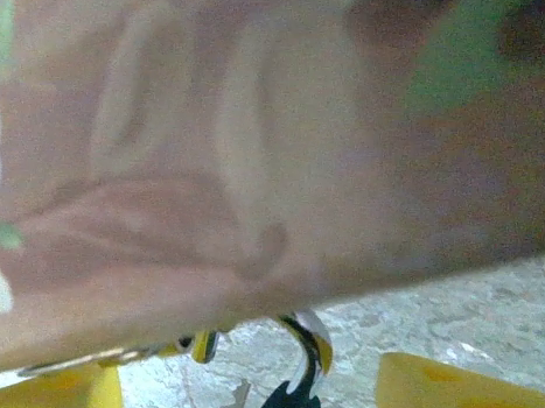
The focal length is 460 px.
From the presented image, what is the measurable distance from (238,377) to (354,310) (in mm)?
47

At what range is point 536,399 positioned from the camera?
0.225 ft

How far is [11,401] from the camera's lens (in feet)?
0.223

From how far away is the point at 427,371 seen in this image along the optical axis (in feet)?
0.255

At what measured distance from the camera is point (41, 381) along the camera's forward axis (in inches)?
2.96

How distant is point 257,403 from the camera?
14.0 centimetres

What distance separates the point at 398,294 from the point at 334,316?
0.061 ft

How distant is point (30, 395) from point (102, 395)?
0.012 m

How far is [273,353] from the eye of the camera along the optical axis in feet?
0.434

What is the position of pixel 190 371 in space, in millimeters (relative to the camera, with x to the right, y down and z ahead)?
(-27, 56, 150)

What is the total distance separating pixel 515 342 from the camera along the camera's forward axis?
0.102 meters

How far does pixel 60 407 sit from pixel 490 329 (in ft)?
0.291

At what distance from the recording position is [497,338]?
0.338 feet

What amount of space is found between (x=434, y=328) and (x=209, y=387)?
0.252 feet

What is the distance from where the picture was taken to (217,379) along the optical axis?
14.5 cm

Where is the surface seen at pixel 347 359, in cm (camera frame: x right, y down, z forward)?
(2.0, 4.1, 12.2)

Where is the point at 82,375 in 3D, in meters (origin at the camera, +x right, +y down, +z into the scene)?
(-0.033, 0.030, 0.077)
